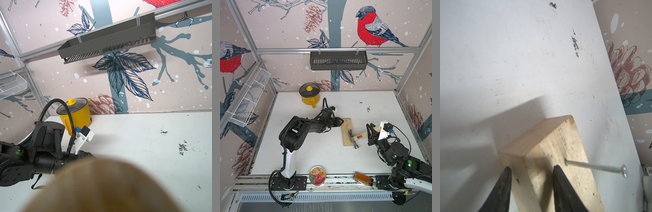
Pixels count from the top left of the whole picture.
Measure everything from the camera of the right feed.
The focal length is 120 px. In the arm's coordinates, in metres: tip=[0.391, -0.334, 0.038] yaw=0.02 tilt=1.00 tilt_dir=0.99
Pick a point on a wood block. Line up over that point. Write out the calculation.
Wood block: pixel (555, 146)
Where the gripper would land: (531, 171)
Gap right in the image ≈ 0.017 m
Gap up in the image ≈ 0.017 m
Image right, in the arm's axes = (cos(yaw), sin(yaw)) = (cos(0.02), sin(0.02)) = (1.000, 0.020)
Image up, in the arm's axes = (-sin(yaw), cos(yaw)) = (-0.020, 1.000)
Move = gap right × image right + gap up × image up = 0.017 × (1.000, 0.020) + 0.017 × (-0.020, 1.000) = (0.017, 0.017) m
Target = tip + move = (0.391, -0.334) + (0.017, 0.017) = (0.408, -0.317) m
Distance to move = √(0.017² + 0.017²) = 0.024 m
Already lined up (within 0.02 m)? 0.024 ≥ 0.02, so no
